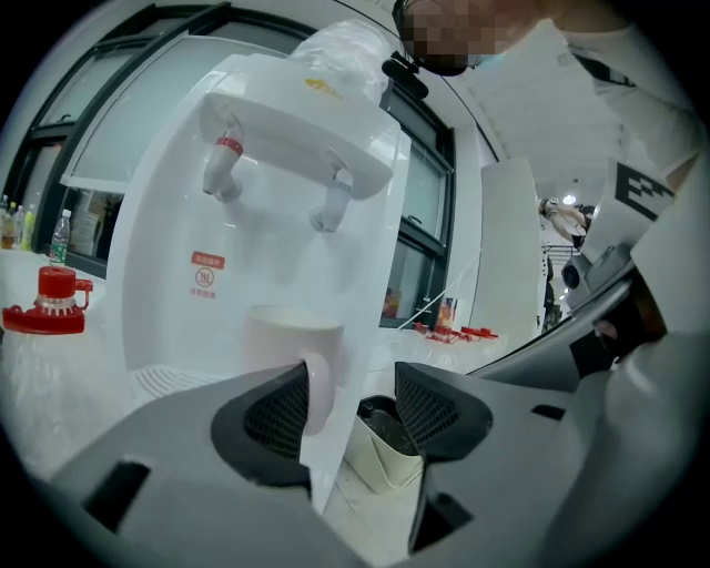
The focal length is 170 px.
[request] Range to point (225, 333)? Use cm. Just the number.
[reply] 13.3
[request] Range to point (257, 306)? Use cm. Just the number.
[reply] 14.9
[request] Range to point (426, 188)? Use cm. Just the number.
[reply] 121.9
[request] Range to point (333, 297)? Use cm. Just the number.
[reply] 18.3
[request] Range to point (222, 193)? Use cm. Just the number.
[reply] 11.8
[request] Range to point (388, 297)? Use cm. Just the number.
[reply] 142.3
